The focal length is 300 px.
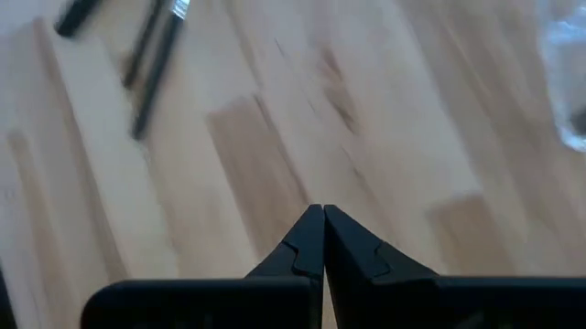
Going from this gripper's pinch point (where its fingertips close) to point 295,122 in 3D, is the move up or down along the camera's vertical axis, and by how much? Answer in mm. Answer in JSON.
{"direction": "up", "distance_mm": 43}

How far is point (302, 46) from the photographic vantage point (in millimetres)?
177

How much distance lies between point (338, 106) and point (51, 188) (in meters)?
0.204

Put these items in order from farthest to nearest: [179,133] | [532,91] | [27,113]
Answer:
[27,113], [179,133], [532,91]

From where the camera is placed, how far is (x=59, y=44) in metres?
0.208

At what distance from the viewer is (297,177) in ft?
0.575

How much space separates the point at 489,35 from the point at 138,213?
23.3 centimetres

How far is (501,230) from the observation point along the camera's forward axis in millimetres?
155

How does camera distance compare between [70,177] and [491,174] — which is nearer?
[491,174]

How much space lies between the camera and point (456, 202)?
15.9 cm

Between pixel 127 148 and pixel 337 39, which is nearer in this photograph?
pixel 337 39

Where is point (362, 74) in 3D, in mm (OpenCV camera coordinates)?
(36, -52, 171)

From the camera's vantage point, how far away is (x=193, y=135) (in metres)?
0.188

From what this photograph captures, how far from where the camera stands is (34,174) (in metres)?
0.208

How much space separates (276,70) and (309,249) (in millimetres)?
134

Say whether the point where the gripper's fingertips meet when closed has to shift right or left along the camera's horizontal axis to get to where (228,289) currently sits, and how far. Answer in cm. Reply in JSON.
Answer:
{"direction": "left", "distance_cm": 1.9}

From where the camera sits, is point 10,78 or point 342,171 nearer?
point 342,171

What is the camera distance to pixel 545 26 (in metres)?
0.155

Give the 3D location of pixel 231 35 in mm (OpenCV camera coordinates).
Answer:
(-42, -82, 186)

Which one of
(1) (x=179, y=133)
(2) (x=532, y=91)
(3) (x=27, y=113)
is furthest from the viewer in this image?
(3) (x=27, y=113)

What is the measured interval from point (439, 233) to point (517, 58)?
10.2 centimetres

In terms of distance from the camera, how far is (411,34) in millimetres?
167

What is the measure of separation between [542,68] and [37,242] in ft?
1.086

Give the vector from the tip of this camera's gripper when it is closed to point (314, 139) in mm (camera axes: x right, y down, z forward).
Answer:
(-1, -33, 65)

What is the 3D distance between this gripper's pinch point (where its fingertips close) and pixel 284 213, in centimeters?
7.0

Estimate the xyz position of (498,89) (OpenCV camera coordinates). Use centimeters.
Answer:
(10.7, -4.1, 15.8)

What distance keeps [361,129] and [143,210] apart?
14.7 centimetres
